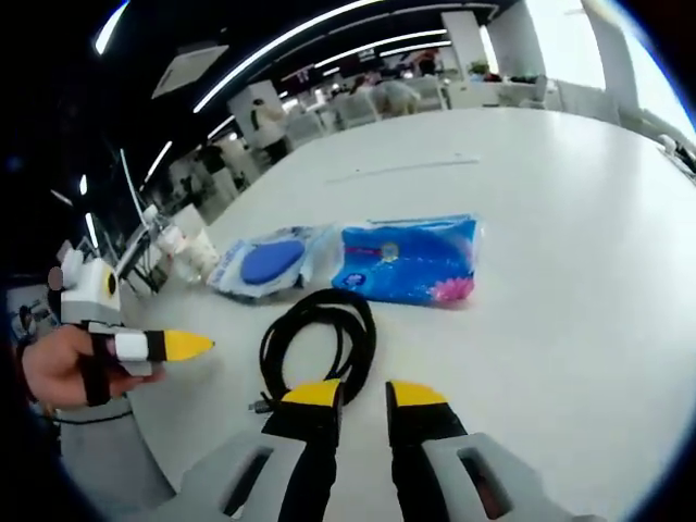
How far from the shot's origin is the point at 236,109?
3.028 metres

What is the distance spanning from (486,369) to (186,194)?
4.911 metres

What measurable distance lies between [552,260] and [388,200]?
0.223 m

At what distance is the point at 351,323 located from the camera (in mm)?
180

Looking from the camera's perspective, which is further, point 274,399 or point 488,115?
point 488,115

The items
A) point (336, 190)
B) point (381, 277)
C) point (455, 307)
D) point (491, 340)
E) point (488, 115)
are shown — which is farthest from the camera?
point (488, 115)

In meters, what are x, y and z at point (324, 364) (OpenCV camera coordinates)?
(-0.026, 0.074, 0.170)

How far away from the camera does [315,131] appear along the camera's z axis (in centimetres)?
231.2

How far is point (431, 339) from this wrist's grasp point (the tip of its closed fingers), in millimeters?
49

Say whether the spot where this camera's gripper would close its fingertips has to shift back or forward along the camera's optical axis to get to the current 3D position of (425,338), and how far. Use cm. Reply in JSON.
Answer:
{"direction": "forward", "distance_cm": 2.9}

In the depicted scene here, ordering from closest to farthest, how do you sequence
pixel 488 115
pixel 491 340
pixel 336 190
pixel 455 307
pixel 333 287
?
pixel 491 340
pixel 455 307
pixel 333 287
pixel 336 190
pixel 488 115

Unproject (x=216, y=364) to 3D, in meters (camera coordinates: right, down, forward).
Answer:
(-0.157, 0.104, 0.206)

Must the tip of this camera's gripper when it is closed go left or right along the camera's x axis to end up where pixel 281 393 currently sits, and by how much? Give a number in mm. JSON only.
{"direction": "left", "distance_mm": 70}

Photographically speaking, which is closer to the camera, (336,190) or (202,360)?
(202,360)

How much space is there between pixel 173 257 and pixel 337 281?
33.4 cm

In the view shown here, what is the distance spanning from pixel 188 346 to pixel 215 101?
498.9 centimetres

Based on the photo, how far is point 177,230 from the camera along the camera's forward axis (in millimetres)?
323

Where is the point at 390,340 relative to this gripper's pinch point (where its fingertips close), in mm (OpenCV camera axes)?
(13, -3, 38)

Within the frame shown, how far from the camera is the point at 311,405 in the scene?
2.96 inches

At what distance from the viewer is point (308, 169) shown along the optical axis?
59.2cm

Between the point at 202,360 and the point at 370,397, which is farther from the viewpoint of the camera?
the point at 202,360

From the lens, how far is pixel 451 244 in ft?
0.605

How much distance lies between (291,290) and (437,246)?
15.8cm

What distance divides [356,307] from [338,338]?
3.1 cm

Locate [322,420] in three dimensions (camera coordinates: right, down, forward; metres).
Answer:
(-0.012, 0.051, 0.066)

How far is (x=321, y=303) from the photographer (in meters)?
0.210

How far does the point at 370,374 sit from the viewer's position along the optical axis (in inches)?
6.00
